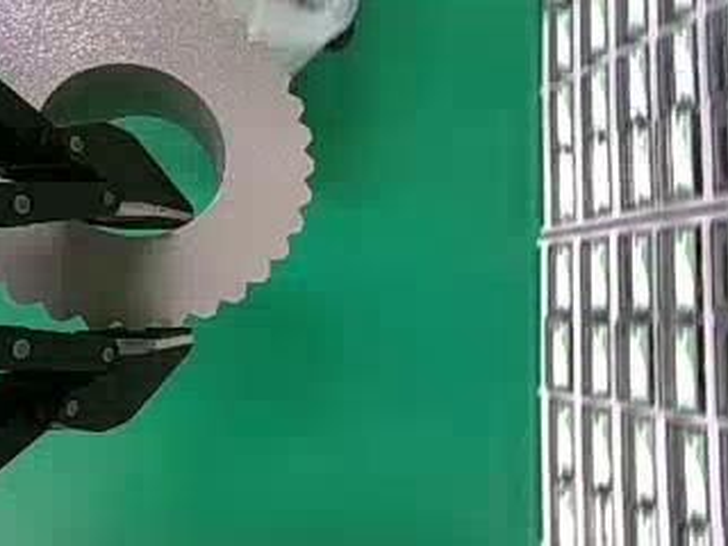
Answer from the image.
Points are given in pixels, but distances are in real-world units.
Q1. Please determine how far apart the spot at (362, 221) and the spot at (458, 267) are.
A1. 0.112 m

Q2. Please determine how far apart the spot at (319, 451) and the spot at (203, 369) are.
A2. 0.116 m

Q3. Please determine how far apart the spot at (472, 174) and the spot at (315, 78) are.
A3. 0.181 m

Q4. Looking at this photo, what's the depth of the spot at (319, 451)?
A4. 0.403 m

